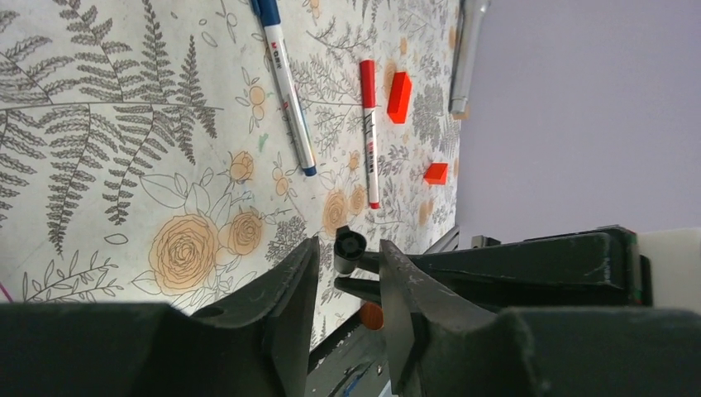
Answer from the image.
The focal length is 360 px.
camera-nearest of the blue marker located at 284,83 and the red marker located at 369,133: the blue marker
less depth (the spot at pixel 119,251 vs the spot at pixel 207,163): the spot at pixel 119,251
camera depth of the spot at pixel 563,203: 27.0 in
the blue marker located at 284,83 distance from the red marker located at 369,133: 5.1 in
